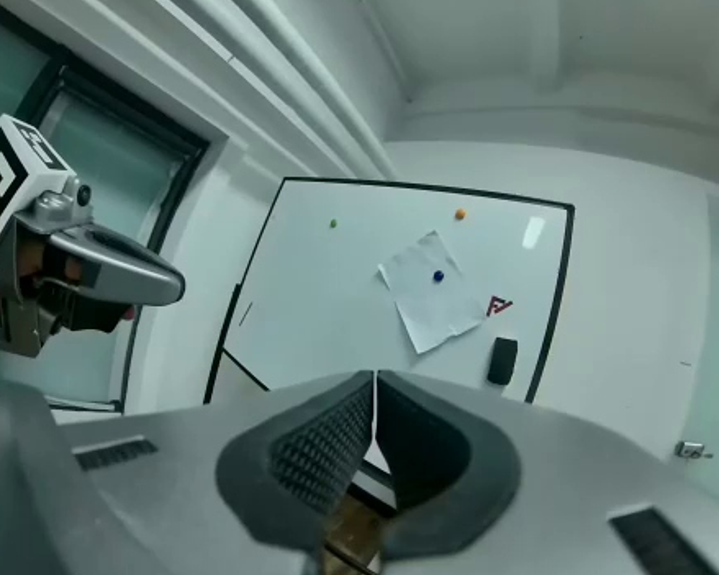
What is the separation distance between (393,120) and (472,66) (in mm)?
876

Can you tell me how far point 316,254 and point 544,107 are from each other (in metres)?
2.061

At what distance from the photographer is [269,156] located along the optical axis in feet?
4.024

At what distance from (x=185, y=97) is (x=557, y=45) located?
7.614 ft

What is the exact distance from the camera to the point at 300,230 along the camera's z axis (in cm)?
100.5

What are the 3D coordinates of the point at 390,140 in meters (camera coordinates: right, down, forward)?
(0.266, -1.278, 1.898)

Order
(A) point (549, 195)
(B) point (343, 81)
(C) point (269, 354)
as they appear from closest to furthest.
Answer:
(C) point (269, 354) → (A) point (549, 195) → (B) point (343, 81)

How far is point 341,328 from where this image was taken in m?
0.826

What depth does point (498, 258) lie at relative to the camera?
61.8 centimetres

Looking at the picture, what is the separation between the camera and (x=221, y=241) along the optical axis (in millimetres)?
1165

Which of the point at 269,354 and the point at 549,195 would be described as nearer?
the point at 269,354

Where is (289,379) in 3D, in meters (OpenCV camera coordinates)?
(-0.258, 0.341, 0.894)

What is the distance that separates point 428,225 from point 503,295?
0.308 metres

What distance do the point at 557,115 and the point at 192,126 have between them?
2460 millimetres

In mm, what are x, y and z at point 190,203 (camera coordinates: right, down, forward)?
(-829, -378, 1034)

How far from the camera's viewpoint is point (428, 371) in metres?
0.665

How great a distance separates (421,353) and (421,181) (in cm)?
135.8

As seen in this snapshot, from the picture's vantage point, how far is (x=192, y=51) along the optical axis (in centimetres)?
66.7

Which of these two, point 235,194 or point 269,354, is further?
point 235,194

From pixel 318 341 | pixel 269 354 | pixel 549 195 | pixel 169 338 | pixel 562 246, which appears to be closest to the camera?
pixel 562 246

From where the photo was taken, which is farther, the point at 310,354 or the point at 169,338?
the point at 169,338

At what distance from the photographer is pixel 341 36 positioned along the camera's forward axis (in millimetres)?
1188

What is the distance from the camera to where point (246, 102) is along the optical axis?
39.48 inches
